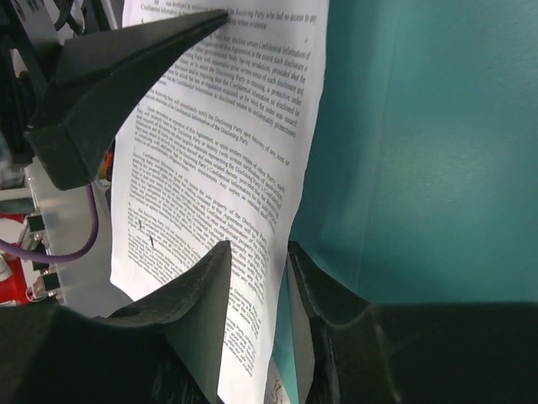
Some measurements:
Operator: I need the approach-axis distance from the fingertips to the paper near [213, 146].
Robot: 0.072 meters
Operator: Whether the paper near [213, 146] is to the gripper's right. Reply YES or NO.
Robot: NO
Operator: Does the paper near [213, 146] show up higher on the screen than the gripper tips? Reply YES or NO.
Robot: YES
